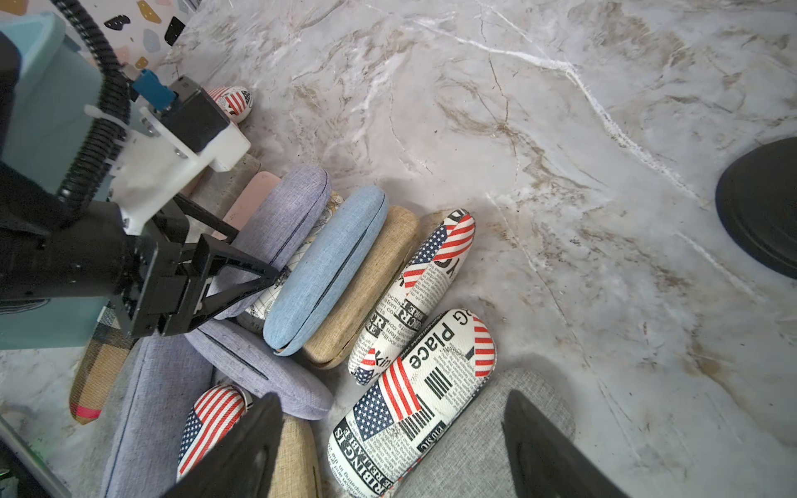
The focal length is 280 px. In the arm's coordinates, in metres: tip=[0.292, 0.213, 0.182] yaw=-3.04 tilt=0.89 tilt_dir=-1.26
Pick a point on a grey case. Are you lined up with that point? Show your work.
Grey case: pixel (474, 430)
Going straight down, the gripper lands at: (436, 388)
Offset right in the image ≈ 0.027 m
Offset up in the image ≈ -0.025 m
Image right, in the arm's axes = (cos(yaw), sin(yaw)) = (cos(-3.04), sin(-3.04)) = (-0.995, -0.101)
Image up, in the arm's axes = (-sin(yaw), cos(yaw)) = (0.101, -0.995)
Move = offset right × image right + offset up × image up = 0.027 × (-0.995, -0.101) + (-0.025) × (0.101, -0.995) = (-0.029, 0.022) m
New position = tip + move = (0.292, 0.213) + (-0.029, 0.022) = (0.263, 0.235) m
Length of the move = √((-0.029)² + 0.022²) = 0.036 m
Lined up (within 0.02 m)? 0.036 ≥ 0.02, so no
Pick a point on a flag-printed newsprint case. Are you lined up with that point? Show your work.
Flag-printed newsprint case: pixel (410, 410)
Going straight down, the gripper lands at: (436, 388)
Offset right in the image ≈ -0.021 m
Offset up in the image ≈ -0.015 m
Image right, in the arm's axes = (cos(yaw), sin(yaw)) = (cos(-3.04), sin(-3.04)) = (-0.995, -0.101)
Image up, in the arm's axes = (-sin(yaw), cos(yaw)) = (0.101, -0.995)
Move = offset right × image right + offset up × image up = -0.021 × (-0.995, -0.101) + (-0.015) × (0.101, -0.995) = (0.019, 0.017) m
New position = tip + move = (0.292, 0.213) + (0.019, 0.017) = (0.311, 0.230) m
Length of the move = √(0.019² + 0.017²) = 0.025 m
Lined up (within 0.02 m)? 0.025 ≥ 0.02, so no
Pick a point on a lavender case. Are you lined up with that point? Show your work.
Lavender case: pixel (293, 202)
Going straight down, the gripper lands at: (436, 388)
Offset right in the image ≈ -0.110 m
Offset up in the image ≈ 0.136 m
Image right, in the arm's axes = (cos(yaw), sin(yaw)) = (cos(-3.04), sin(-3.04)) = (-0.995, -0.101)
Image up, in the arm's axes = (-sin(yaw), cos(yaw)) = (0.101, -0.995)
Move = offset right × image right + offset up × image up = -0.110 × (-0.995, -0.101) + 0.136 × (0.101, -0.995) = (0.123, -0.124) m
New position = tip + move = (0.292, 0.213) + (0.123, -0.124) = (0.415, 0.089) m
Length of the move = √(0.123² + (-0.124)²) = 0.175 m
Lined up (within 0.02 m)? 0.175 ≥ 0.02, so no
